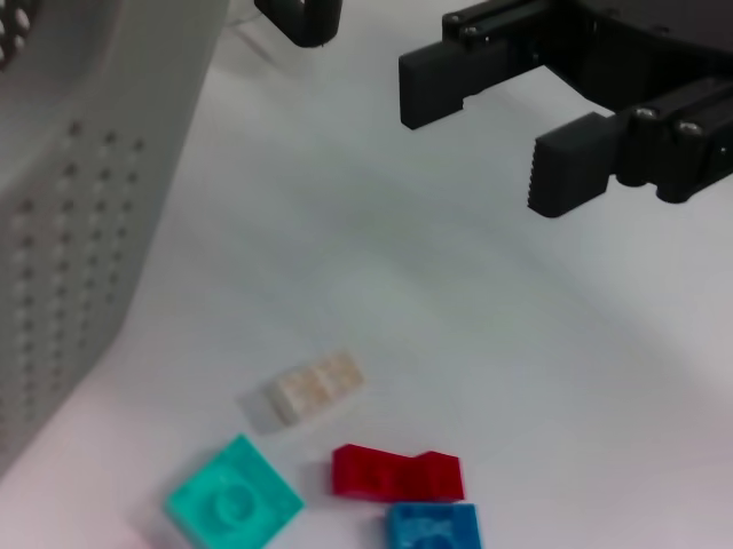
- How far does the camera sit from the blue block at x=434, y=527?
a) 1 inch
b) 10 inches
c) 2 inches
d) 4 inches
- b)
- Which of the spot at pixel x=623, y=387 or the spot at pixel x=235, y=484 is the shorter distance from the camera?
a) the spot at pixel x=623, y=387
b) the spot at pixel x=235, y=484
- b)
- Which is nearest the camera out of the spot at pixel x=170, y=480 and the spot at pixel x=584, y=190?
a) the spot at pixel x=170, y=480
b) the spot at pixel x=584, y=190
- b)
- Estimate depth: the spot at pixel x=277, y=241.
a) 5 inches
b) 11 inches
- b)
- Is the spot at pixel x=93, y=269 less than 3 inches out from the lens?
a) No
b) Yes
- a)
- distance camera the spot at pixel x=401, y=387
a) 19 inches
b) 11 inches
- b)
